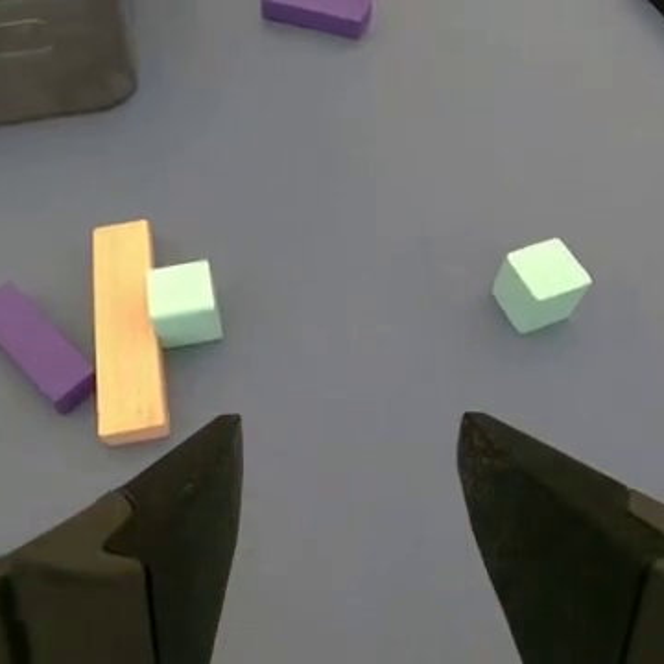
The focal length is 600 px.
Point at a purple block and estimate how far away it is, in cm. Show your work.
Location: (48, 358)
Edges: (16, 363), (54, 328)
Apparent size = sqrt((54 - 16)^2 + (363 - 328)^2) = 52 px
True size: about 2.3 cm
Depth = focal length * true size / apparent size = 600 * 2.3 / 52 = 26.5 cm
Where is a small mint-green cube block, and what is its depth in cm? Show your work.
Location: (543, 279)
Edges: (502, 309), (576, 260)
Apparent size = sqrt((576 - 502)^2 + (309 - 260)^2) = 89 px
True size: about 4.0 cm
Depth = focal length * true size / apparent size = 600 * 4.0 / 89 = 27.0 cm
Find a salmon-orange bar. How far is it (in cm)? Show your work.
Location: (130, 362)
Edges: (95, 333), (154, 330)
Apparent size = sqrt((154 - 95)^2 + (333 - 330)^2) = 59 px
True size: about 2.8 cm
Depth = focal length * true size / apparent size = 600 * 2.8 / 59 = 28.5 cm
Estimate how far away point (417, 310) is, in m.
0.30
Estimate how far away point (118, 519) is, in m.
0.07
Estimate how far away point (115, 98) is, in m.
0.38
